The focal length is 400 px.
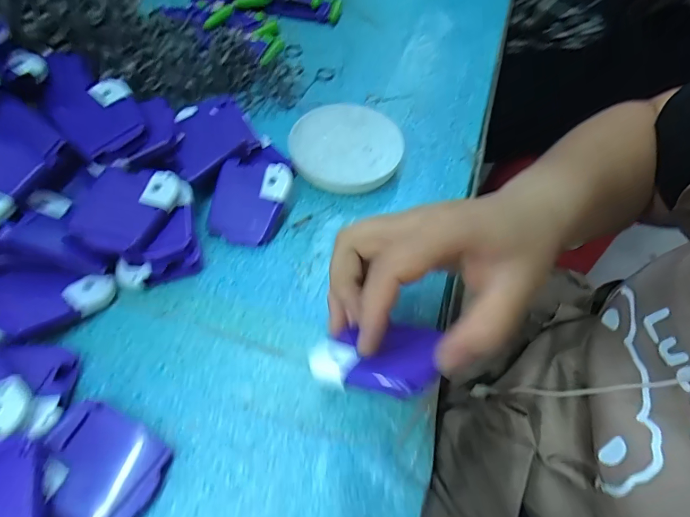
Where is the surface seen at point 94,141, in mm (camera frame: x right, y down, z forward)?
(-169, -79, 274)

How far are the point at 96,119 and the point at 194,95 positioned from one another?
99 mm

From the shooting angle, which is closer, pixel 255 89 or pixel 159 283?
pixel 159 283

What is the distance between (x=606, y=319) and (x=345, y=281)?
0.183 meters

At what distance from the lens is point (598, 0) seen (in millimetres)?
600

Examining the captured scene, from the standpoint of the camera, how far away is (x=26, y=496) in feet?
0.569

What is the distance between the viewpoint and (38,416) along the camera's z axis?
0.204 meters

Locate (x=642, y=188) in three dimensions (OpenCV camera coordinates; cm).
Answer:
(21.8, -5.1, 29.6)

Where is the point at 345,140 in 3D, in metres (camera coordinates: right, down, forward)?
(0.000, -0.098, 0.340)

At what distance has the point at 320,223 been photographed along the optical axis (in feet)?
1.002

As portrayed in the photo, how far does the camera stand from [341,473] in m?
0.219

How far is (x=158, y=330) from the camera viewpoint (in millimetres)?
255

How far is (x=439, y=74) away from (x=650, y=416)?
0.349 meters

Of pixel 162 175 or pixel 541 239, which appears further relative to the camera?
pixel 162 175

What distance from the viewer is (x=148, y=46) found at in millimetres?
340

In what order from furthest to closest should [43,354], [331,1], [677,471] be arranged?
[331,1] → [43,354] → [677,471]

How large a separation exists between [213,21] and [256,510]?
43.7 centimetres

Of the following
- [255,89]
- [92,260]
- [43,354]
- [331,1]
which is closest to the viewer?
[43,354]

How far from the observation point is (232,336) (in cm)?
25.5

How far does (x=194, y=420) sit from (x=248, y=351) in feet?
0.157

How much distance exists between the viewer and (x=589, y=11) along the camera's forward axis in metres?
0.605

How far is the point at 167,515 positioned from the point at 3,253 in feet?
0.586

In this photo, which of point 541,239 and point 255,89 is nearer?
point 541,239
